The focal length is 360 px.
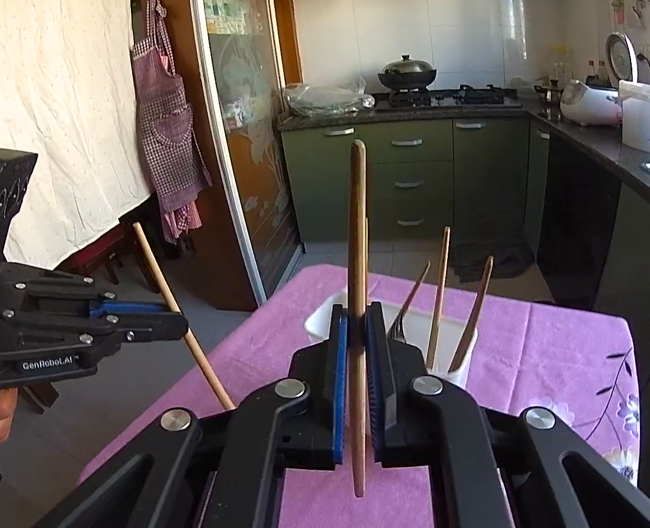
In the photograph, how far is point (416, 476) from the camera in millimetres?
323

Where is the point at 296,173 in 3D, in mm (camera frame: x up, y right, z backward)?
(480, -153, -1901)

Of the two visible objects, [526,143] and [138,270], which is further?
[138,270]

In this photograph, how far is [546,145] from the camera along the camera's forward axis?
1303 millimetres

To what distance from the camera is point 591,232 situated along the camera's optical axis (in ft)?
3.153

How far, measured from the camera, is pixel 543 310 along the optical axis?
483mm

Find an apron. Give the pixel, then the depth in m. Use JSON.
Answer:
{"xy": [165, 124], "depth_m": 1.209}

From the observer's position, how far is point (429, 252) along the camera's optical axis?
200.3cm

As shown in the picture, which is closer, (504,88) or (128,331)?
(128,331)

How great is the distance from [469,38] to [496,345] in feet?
6.713

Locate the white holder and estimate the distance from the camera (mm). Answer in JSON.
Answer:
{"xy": [463, 360], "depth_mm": 258}

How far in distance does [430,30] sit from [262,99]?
3.651ft

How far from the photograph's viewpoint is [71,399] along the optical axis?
1.345m

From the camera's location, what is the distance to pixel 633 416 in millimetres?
287

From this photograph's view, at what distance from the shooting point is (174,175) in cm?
131.8

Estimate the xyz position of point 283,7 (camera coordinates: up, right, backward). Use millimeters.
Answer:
(1491, -273, -1738)

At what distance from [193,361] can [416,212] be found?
134.2cm

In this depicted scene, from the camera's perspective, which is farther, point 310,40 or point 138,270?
point 138,270

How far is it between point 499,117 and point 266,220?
1240mm
